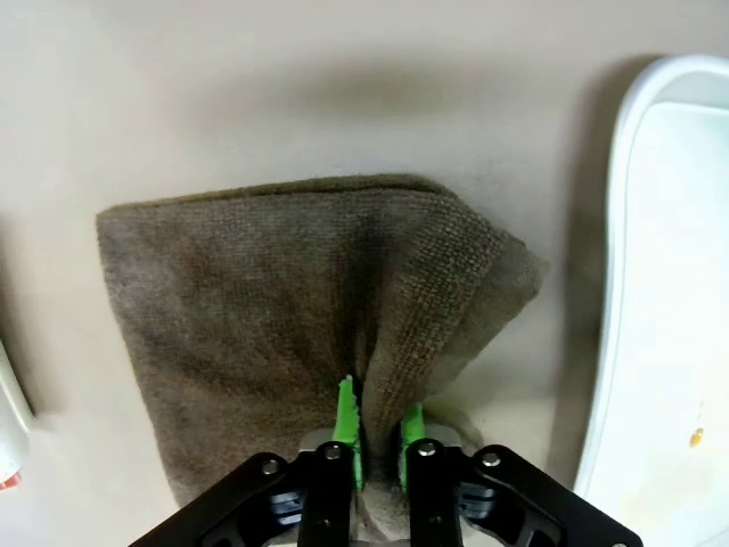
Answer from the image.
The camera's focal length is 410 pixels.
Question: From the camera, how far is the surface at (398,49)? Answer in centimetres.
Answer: 12

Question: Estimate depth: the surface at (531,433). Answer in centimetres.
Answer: 17

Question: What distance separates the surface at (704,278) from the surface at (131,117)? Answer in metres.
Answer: 0.24

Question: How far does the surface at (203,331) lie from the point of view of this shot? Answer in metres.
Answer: 0.14

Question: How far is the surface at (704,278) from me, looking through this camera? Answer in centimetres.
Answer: 14

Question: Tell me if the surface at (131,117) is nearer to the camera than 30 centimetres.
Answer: yes

